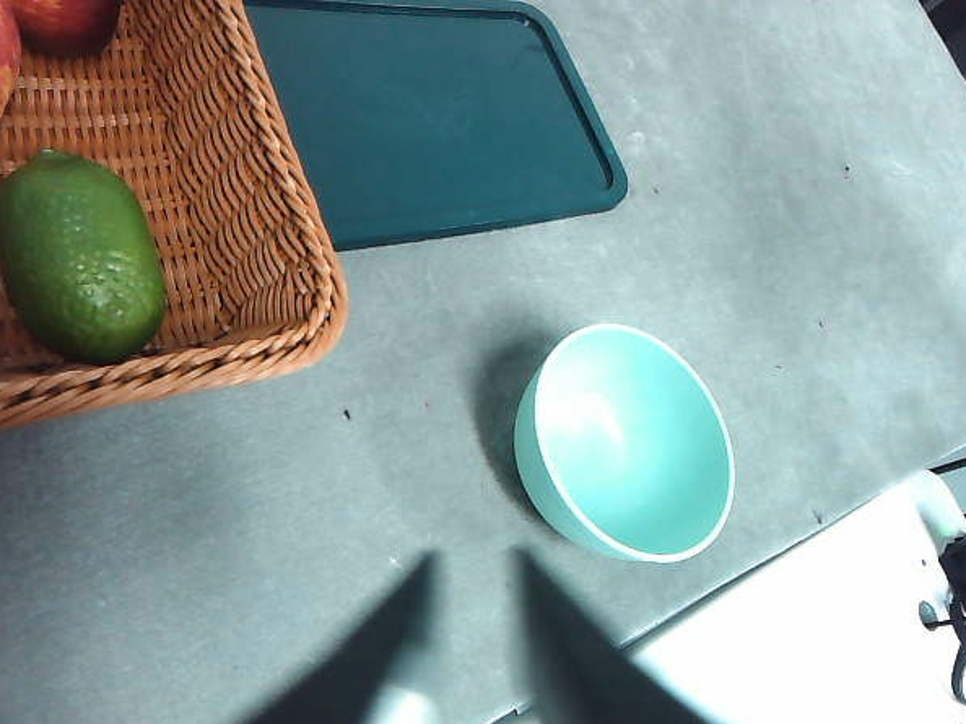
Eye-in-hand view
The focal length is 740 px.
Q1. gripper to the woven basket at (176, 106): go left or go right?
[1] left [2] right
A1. 1

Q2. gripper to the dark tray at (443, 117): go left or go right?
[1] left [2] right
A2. 1

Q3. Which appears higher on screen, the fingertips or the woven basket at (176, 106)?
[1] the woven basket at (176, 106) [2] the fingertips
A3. 1

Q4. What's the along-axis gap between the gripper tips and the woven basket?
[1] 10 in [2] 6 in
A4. 1

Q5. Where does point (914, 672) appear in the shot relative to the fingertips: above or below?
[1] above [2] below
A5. 2

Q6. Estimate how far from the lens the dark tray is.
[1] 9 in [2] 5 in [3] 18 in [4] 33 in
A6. 3

